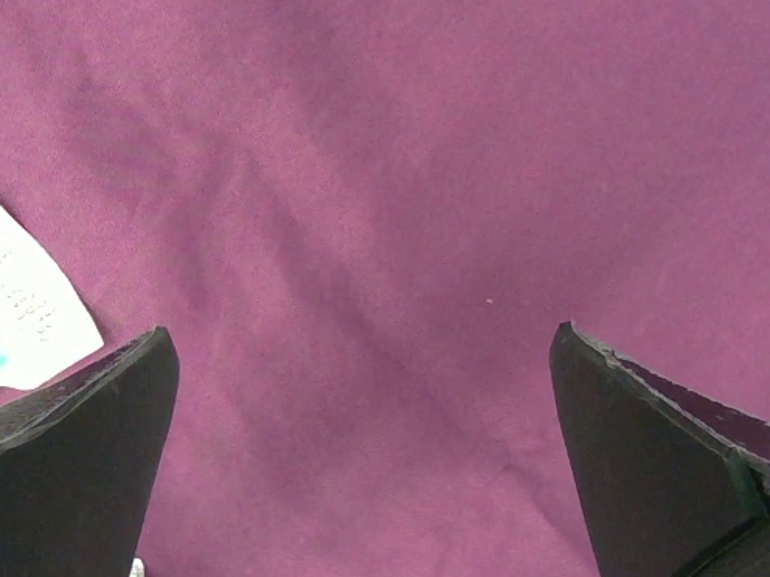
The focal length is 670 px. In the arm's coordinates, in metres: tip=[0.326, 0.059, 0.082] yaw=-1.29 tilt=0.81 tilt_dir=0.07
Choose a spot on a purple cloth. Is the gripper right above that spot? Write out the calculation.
Purple cloth: at (374, 131)
Where the gripper would land: (318, 299)
Offset right in the picture: about 0.019 m
Offset up in the picture: about 0.054 m
Picture right, in the arm's axes = (cos(yaw), sin(yaw)) = (cos(-1.29), sin(-1.29)) = (0.277, -0.961)
Picture up, in the arm's axes = (-sin(yaw), cos(yaw)) = (0.961, 0.277)
Move = offset right * picture right + offset up * picture up = 0.019 * (0.277, -0.961) + 0.054 * (0.961, 0.277) = (0.057, -0.003) m
Target = tip + move = (0.326, 0.059) + (0.057, -0.003) = (0.383, 0.056) m
Length of the move = sqrt(0.057^2 + (-0.003)^2) = 0.057 m
Lined up (within 0.02 m)? 0.057 >= 0.02, so no
